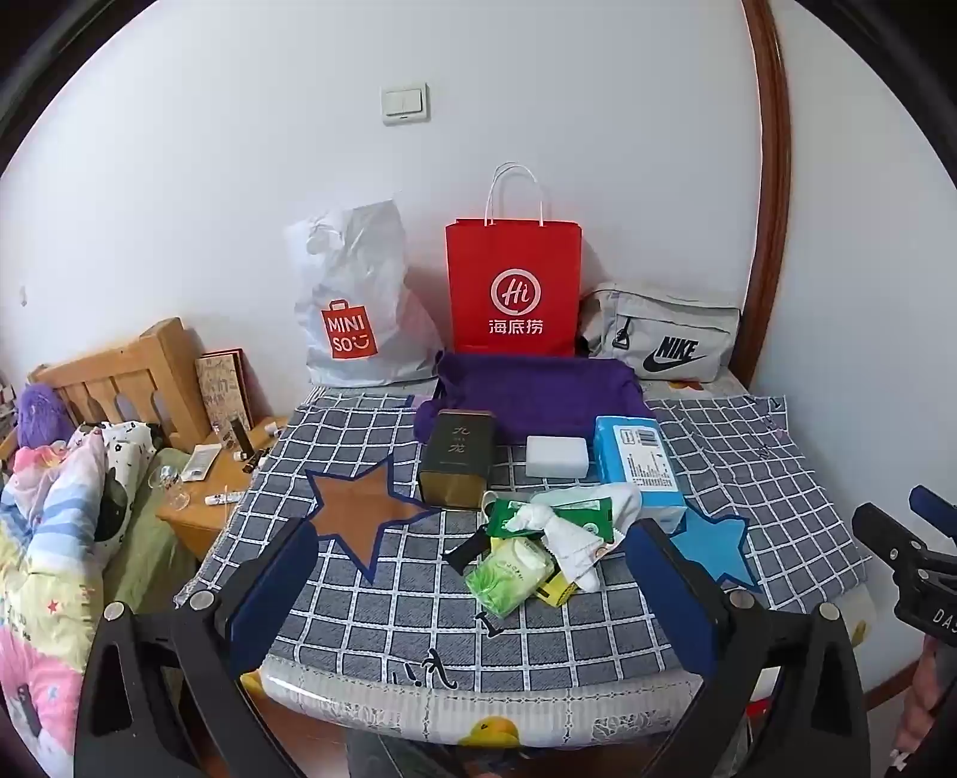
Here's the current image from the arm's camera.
Q1. Could a parallel gripper set to 2 centimetres close around the white sponge block?
A1. Nope

Q2. Need the white sponge block's length. [centimeters] Round it. Say it as you would aloud.
A2. Eight centimetres

Q3. I need to know which is nearer the camera, the light green tissue pack near 513,571 or the blue tissue pack near 629,449.
A3. The light green tissue pack

